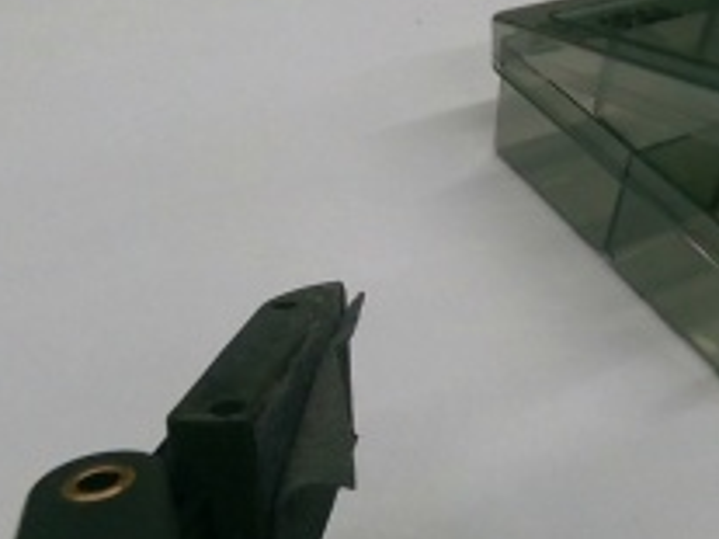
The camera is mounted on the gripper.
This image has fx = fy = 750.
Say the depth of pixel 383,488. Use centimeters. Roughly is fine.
About 17 centimeters.
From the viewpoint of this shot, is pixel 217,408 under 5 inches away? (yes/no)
Yes.
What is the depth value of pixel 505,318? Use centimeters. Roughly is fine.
About 21 centimeters.
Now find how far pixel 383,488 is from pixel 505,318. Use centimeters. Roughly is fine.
About 6 centimeters.
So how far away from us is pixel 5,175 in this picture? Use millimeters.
About 250 millimeters.
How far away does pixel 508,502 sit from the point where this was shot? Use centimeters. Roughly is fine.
About 17 centimeters.
